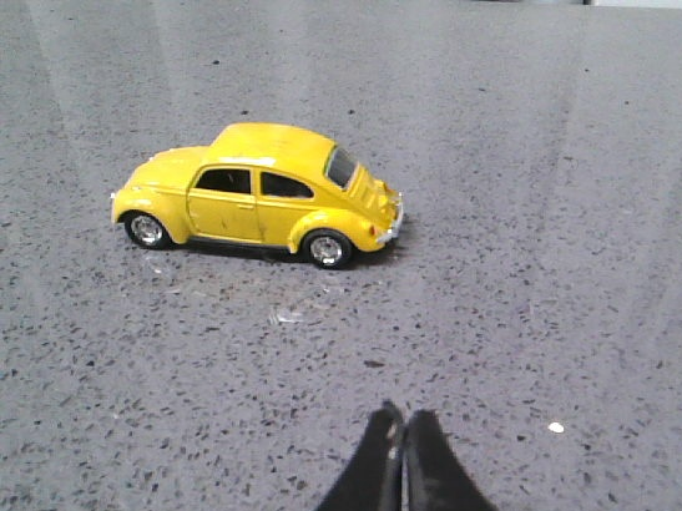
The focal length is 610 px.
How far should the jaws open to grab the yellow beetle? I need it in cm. 4.8 cm
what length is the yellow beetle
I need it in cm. 10.6 cm
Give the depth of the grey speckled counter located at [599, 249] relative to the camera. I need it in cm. 24.8 cm
